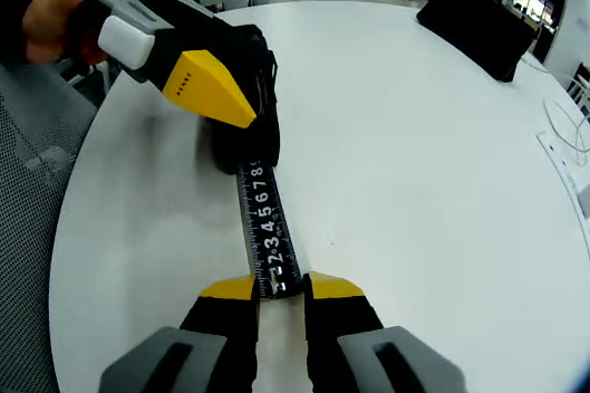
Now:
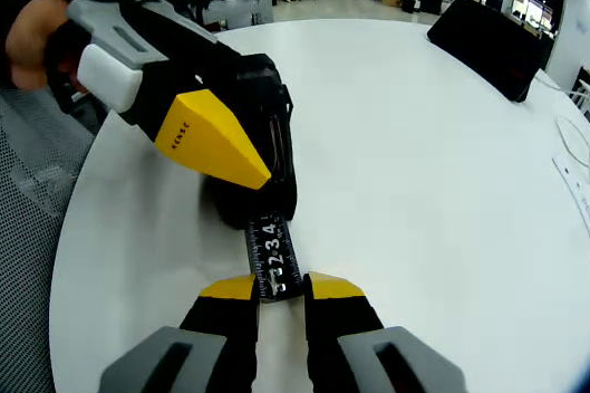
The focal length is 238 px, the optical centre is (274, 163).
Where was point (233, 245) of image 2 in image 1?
[225, 187]
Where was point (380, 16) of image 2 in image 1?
[377, 0]
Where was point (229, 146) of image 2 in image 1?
[222, 91]
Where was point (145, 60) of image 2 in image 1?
[157, 27]
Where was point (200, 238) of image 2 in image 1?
[196, 183]
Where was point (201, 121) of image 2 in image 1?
[201, 71]
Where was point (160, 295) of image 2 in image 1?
[158, 235]
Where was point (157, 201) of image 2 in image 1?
[159, 156]
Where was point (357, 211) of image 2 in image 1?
[335, 160]
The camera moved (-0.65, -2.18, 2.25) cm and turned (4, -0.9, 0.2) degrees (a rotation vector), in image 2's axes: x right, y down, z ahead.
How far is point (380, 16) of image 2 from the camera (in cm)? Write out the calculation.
Same point in image 1: (377, 0)
Lens distortion: too large to triangulate
Estimated depth ≈ 266.2 cm
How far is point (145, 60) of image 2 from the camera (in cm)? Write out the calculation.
Same point in image 1: (157, 27)
Lens distortion: too large to triangulate
Estimated depth ≈ 8.4 cm
